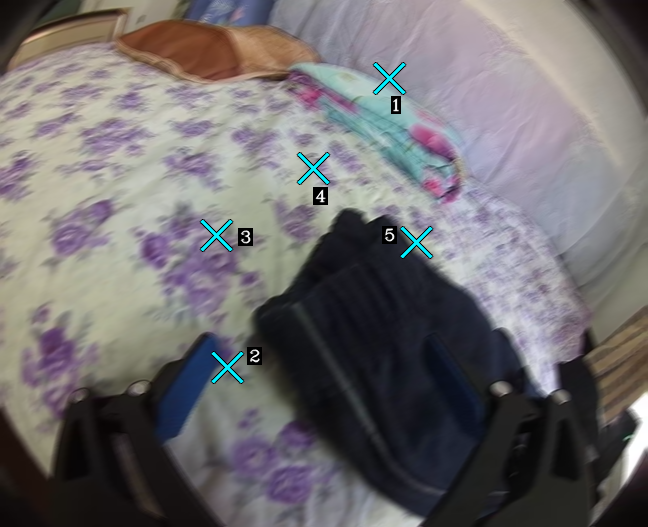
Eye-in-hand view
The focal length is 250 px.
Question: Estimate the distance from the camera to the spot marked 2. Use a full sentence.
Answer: From the lens, the spot marked 2 is about 9.6 cm away.

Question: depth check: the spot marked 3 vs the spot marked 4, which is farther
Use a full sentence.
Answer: Between the spot marked 3 and the spot marked 4, the one lying at greater depth is the spot marked 4.

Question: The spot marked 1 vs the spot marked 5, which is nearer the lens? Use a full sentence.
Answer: Of the spot marked 1 and the spot marked 5, nearest the camera position is the spot marked 5.

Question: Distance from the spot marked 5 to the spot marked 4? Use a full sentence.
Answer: In the real scene, the spot marked 4 and the spot marked 5 are separated by 14.6 cm, point to point.

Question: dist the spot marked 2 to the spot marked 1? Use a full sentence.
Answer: Measured in 3D, the distance from the spot marked 2 to the spot marked 1 is 90.5 cm.

